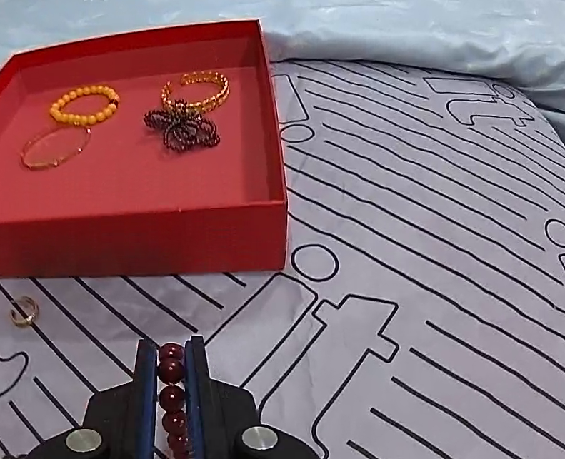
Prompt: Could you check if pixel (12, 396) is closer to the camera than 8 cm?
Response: No.

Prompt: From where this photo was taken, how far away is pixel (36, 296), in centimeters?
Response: 22.1

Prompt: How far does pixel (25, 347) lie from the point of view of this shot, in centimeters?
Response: 19.9

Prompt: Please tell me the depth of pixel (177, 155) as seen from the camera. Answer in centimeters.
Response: 30.4

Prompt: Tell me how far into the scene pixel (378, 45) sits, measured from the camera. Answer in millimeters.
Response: 379

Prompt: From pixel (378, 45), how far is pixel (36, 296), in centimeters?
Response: 34.9

